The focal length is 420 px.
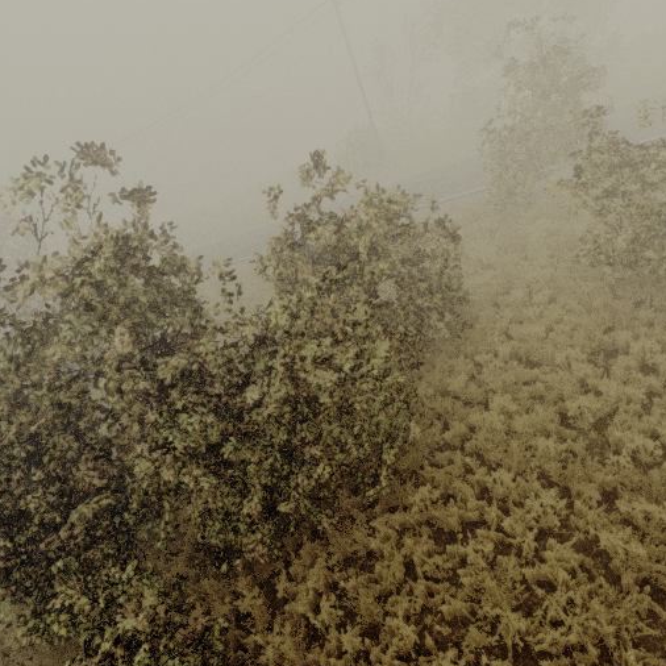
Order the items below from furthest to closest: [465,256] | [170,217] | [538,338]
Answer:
[170,217] > [465,256] > [538,338]

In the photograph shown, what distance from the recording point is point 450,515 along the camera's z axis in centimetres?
741

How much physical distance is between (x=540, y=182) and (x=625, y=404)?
1376cm

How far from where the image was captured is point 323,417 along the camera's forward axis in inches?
313

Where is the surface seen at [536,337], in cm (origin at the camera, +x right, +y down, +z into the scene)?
(462, 7, 986)

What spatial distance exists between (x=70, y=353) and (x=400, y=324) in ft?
19.9

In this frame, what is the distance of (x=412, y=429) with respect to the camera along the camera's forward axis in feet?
24.1

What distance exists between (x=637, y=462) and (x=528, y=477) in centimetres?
170

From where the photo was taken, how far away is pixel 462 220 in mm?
17285

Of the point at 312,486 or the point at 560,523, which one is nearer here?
the point at 560,523

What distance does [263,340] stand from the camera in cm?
769

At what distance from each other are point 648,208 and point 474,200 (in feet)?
37.2

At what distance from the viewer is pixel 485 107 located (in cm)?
3069

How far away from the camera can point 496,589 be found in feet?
19.5

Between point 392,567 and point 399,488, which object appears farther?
point 399,488

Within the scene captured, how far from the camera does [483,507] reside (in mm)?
7438

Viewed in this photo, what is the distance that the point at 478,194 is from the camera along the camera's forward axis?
20.3 metres

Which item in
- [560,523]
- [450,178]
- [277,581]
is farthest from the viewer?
[450,178]

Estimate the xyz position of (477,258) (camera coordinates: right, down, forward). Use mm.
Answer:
(4965, -2621, 14756)

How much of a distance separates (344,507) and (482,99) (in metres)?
32.6

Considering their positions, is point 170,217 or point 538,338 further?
point 170,217

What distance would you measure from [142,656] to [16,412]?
440cm
